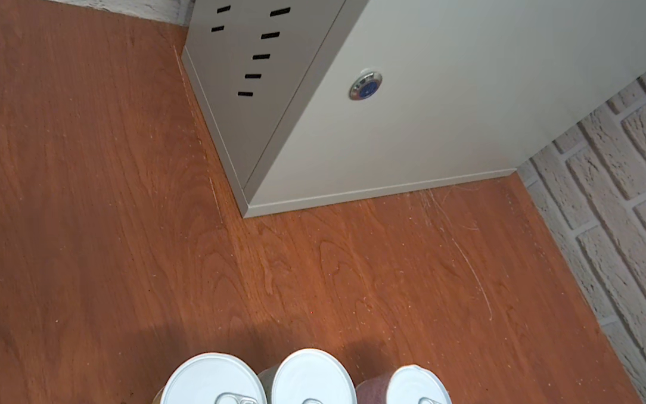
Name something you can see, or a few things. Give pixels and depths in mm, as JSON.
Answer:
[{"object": "round lock", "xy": [366, 82], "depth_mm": 322}]

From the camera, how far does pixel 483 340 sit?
0.509 metres

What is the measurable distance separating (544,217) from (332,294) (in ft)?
1.792

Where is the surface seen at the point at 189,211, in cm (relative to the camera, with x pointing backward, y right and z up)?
(-39.4, -13.3, -1.1)

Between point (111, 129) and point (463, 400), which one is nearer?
point (111, 129)

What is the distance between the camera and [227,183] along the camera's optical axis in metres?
0.436

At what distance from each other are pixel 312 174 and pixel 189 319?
0.180 meters

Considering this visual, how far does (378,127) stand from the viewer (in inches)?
15.51

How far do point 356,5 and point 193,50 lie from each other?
0.265 meters

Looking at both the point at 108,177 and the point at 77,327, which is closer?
the point at 77,327

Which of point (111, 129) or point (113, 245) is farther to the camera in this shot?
point (111, 129)

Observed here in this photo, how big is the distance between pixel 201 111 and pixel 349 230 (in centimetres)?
21.6

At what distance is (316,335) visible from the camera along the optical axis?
1.288 ft

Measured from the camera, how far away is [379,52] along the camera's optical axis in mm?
305

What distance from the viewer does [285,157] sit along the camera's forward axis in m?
0.365

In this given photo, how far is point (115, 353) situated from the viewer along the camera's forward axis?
0.294 m

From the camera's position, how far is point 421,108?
404mm

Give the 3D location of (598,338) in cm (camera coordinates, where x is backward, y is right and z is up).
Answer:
(-64.3, 43.4, -20.6)
